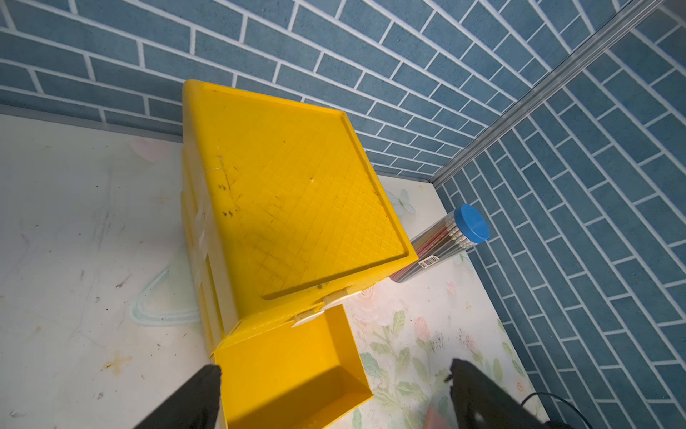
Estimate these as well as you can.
Question: Fingertips to the yellow plastic drawer @ (296, 233): how far? In cm, please.
Answer: 11.8

Question: How far does the arm still need to advance before the fingertips are even with the blue cap? In cm, please.
Answer: 29.9

Question: Q: lateral offset of the blue cap from the end effector's fingertips. In cm, please.
Answer: 22.5 right

